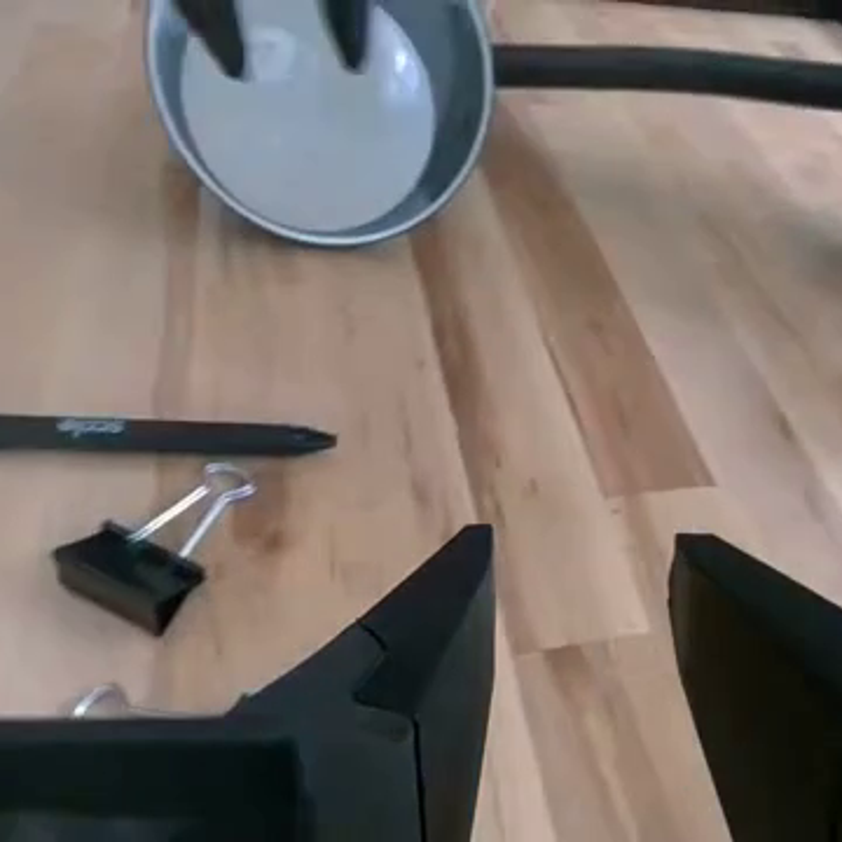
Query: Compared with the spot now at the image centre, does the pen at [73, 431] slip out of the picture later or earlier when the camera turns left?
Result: Later.
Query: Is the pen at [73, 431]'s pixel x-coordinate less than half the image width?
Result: Yes.
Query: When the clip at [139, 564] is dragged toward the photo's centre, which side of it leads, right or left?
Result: Right.
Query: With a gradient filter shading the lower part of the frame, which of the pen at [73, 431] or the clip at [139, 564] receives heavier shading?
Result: The clip.
